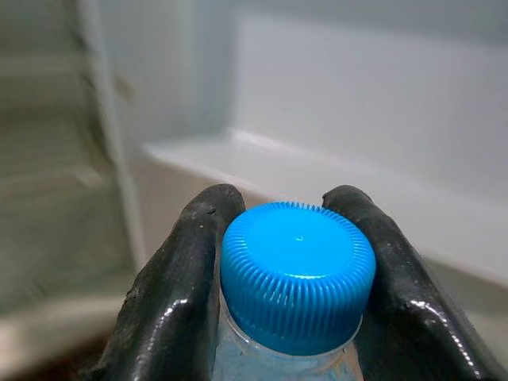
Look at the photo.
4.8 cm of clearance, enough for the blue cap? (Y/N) Y.
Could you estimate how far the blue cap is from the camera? 6.3 cm.
